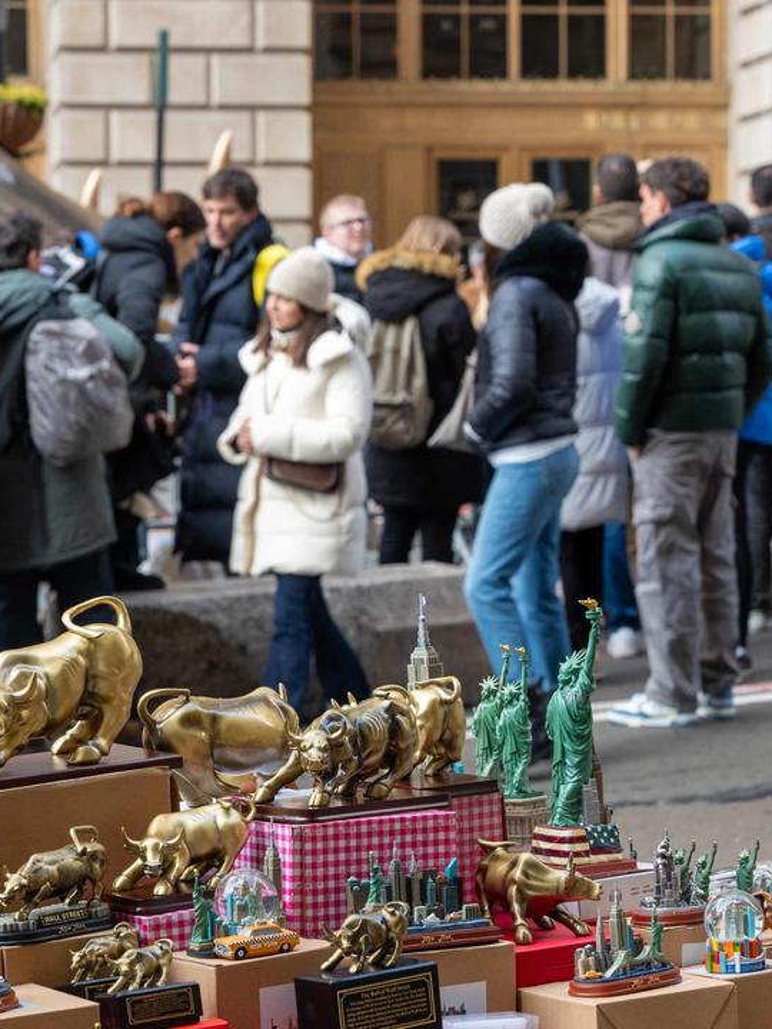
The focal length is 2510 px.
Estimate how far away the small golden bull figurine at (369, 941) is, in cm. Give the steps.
Opposite edges: (319, 970), (407, 906)
Physical size ≈ 15.4 cm
Apparent size = √((407 − 319)² + (970 − 906)²) = 109 px
Distance from the camera = focal length × physical size / apparent size = 2510 × 15.4 / 109 = 354.6 cm
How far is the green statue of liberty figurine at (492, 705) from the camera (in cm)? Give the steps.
Opposite edges: (503, 647), (491, 778)
Physical size ≈ 23.1 cm
Apparent size = √((503 − 491)² + (778 − 647)²) = 132 px
Distance from the camera = focal length × physical size / apparent size = 2510 × 23.1 / 132 = 439.2 cm
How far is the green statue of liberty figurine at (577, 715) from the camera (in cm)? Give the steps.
Opposite edges: (584, 604), (573, 827)
Physical size ≈ 38.7 cm
Apparent size = √((584 − 573)² + (827 − 604)²) = 223 px
Distance from the camera = focal length × physical size / apparent size = 2510 × 38.7 / 223 = 435.6 cm
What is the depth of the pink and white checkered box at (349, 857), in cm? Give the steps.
Opposite edges: (237, 867), (462, 852)
Physical size ≈ 34.9 cm
Apparent size = √((462 − 237)² + (867 − 852)²) = 225 px
Distance from the camera = focal length × physical size / apparent size = 2510 × 34.9 / 225 = 389.3 cm
